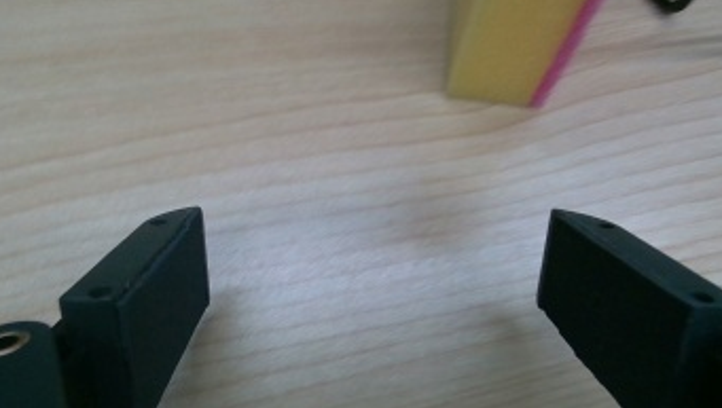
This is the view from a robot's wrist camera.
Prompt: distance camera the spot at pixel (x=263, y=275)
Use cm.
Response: 11.1 centimetres, roughly.

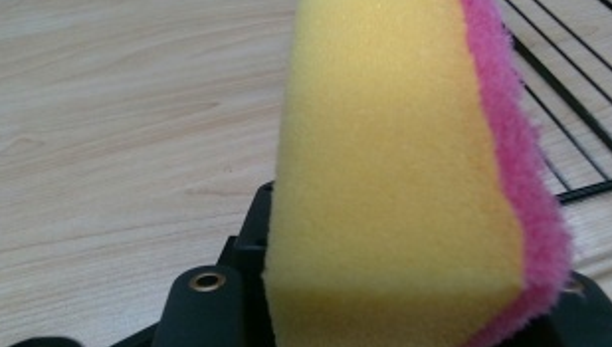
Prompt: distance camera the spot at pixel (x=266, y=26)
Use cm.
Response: 29.3 centimetres, roughly.

